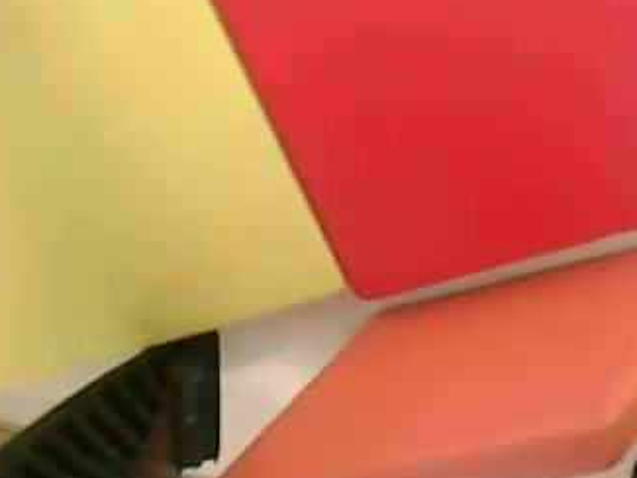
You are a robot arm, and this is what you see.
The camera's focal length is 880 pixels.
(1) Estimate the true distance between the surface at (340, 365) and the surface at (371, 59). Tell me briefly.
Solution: Best guess: 1.7 inches.
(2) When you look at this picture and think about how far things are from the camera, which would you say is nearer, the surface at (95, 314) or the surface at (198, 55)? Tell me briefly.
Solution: Pretty sure it's the surface at (198, 55).
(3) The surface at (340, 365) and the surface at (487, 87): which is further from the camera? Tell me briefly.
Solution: The farther one is the surface at (340, 365).
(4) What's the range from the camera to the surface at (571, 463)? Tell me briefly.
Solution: The camera is 3.7 inches from the surface at (571, 463).
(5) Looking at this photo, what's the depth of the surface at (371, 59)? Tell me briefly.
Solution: 3.4 inches, roughly.
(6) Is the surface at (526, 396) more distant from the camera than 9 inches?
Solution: no
